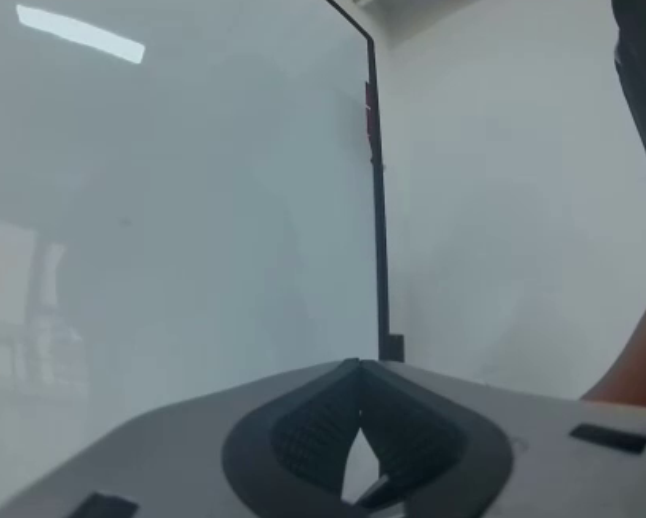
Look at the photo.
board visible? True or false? True
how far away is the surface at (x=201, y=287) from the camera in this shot Depth: 0.171 m.
